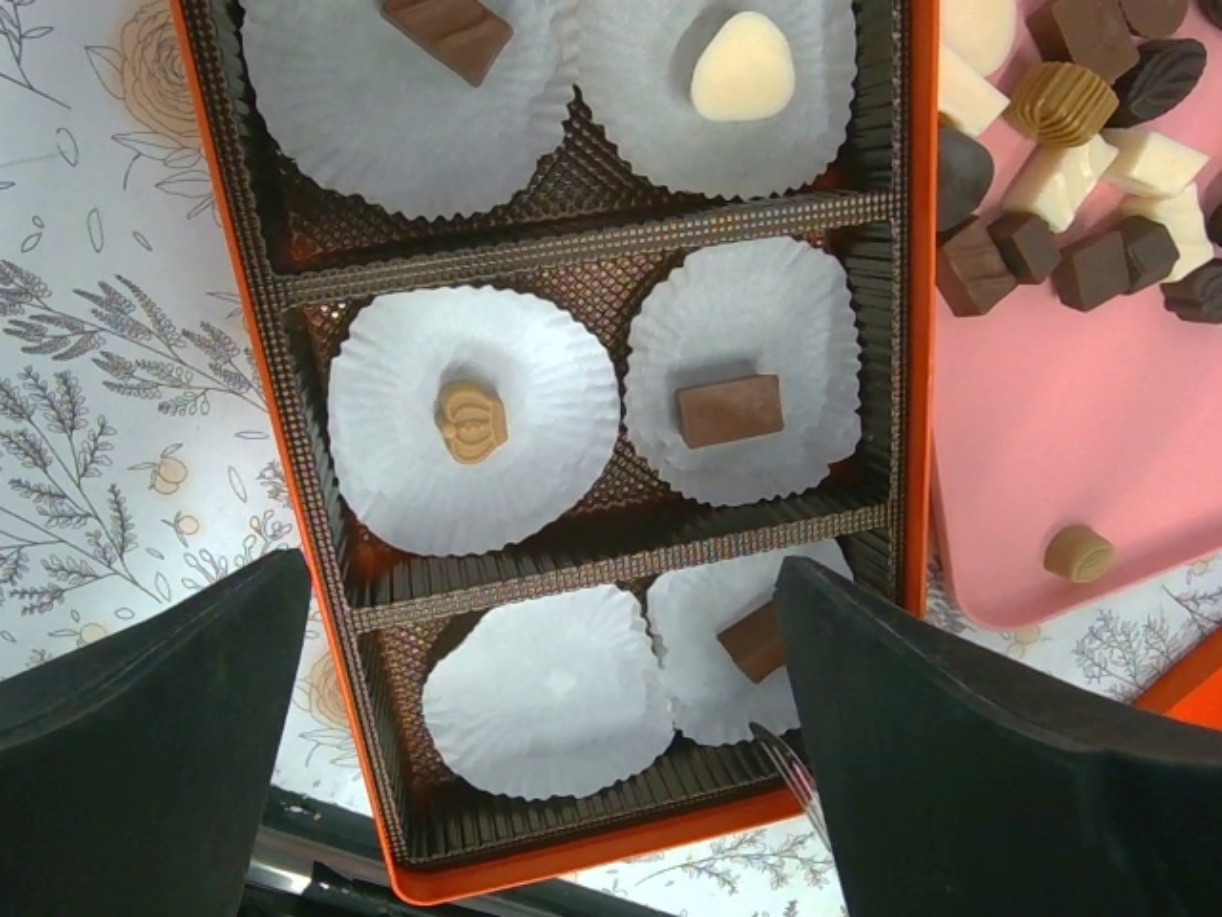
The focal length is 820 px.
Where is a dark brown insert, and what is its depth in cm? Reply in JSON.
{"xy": [590, 234], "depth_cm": 23.9}
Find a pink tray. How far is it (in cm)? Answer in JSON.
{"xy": [1140, 425], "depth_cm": 34.6}
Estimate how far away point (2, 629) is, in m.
0.287
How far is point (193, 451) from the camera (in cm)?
28.0
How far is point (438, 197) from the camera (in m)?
0.249
